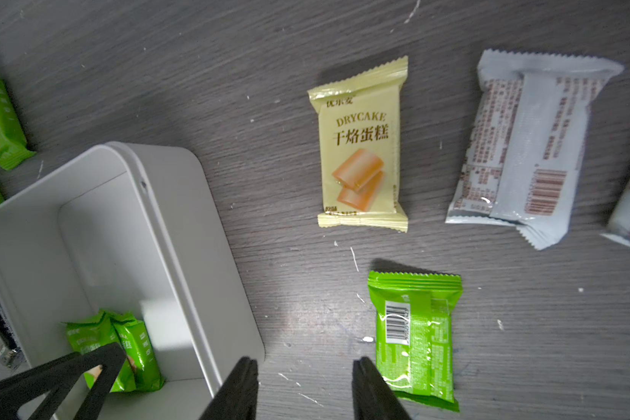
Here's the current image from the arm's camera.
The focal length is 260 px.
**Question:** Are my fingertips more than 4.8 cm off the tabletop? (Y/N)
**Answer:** Y

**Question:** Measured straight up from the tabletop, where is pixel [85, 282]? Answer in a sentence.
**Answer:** Relative to the tabletop, the height of pixel [85, 282] is 1.5 cm.

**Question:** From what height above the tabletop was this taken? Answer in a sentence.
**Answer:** The camera is 16.8 cm above the tabletop.

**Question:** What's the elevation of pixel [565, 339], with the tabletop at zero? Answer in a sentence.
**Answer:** Measured up from the tabletop, pixel [565, 339] is at 0.0 cm.

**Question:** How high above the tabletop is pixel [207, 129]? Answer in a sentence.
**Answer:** Pixel [207, 129] is 0.0 cm above the tabletop.

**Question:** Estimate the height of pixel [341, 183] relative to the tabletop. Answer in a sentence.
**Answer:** Pixel [341, 183] is 1.5 cm above the tabletop.

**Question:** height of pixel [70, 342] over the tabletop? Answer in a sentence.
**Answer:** Measured up from the tabletop, pixel [70, 342] is at 4.2 cm.

